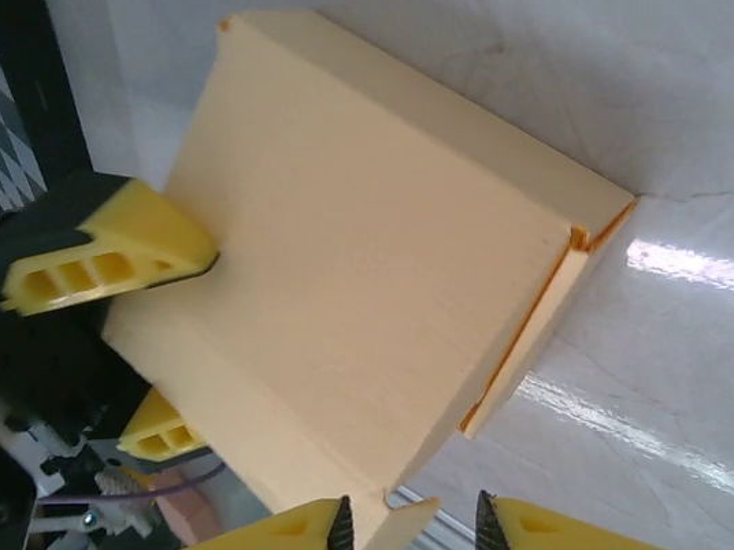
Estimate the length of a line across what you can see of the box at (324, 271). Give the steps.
Actual size: about 15.9 cm
Edge pixels: (212, 447), (443, 88)
Apparent size = sqrt((443 - 212)^2 + (447 - 88)^2) = 427 px
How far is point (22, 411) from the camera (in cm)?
19.8
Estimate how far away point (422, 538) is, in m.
0.391
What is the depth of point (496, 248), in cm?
14.9
